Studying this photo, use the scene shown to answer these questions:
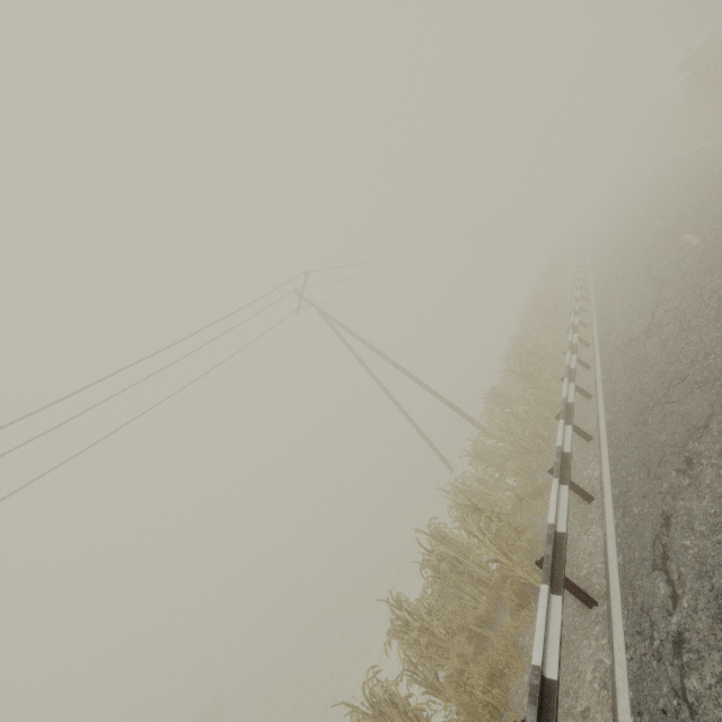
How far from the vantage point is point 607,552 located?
5.22 metres

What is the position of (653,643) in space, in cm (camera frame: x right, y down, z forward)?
(303, 292, 373)

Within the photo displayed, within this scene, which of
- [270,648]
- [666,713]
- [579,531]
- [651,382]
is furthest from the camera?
[270,648]

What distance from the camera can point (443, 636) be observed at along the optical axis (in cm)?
639

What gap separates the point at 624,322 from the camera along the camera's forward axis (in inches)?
422

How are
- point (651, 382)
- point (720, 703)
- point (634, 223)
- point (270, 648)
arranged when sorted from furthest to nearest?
point (270, 648) → point (634, 223) → point (651, 382) → point (720, 703)

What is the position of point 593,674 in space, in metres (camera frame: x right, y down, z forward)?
(2.77, 3.72, 4.29)

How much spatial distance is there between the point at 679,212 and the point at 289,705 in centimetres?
2806

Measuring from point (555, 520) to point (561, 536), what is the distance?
8.5 inches

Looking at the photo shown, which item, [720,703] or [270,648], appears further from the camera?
[270,648]

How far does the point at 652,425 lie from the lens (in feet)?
20.2

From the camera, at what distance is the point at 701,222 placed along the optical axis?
10.5 m

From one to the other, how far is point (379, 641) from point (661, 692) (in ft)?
42.9

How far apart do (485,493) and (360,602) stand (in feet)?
46.2

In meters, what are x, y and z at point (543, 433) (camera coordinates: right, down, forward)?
(5.39, 2.15, 10.69)

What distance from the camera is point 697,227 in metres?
10.5

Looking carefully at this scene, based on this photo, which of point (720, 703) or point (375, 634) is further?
point (375, 634)

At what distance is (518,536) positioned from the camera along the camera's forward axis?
7.31m

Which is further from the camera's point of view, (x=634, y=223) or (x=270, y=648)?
(x=270, y=648)

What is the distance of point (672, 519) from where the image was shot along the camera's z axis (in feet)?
14.8

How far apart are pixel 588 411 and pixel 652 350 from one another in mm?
2110
